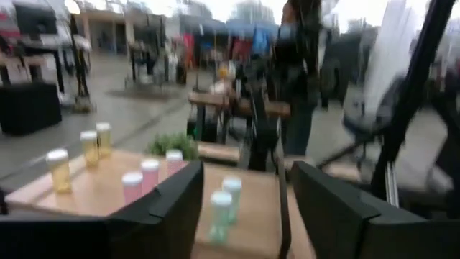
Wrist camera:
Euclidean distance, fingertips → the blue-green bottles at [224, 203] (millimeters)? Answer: 182 millimeters
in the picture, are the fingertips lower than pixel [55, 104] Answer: yes
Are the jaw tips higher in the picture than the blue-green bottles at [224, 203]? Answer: yes
